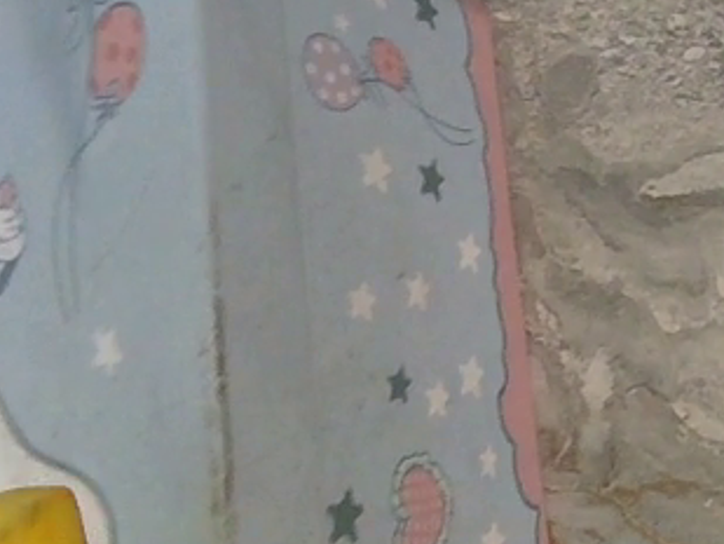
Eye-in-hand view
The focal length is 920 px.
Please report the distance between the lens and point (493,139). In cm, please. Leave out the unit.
15.8

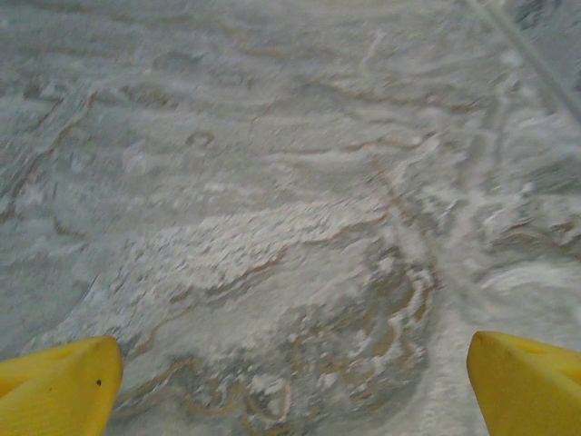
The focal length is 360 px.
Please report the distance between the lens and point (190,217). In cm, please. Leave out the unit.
16.9

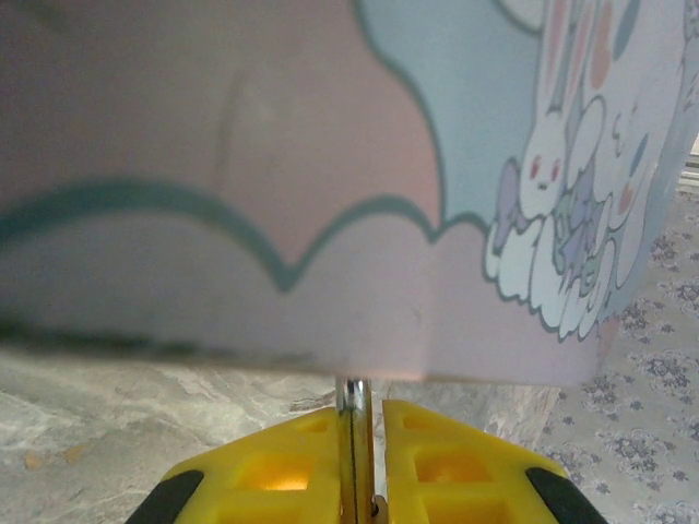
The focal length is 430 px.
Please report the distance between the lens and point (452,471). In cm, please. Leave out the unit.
6.9

